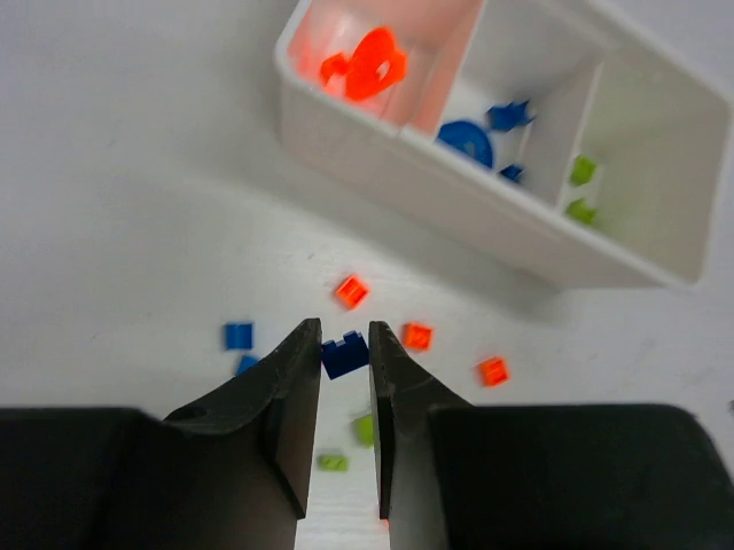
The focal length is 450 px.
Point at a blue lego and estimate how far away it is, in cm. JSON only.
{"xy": [345, 355], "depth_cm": 14.9}
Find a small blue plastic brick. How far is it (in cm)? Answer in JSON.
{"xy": [237, 332], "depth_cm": 25.8}
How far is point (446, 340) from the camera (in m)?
0.305
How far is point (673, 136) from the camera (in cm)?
31.0
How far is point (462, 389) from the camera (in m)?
0.305
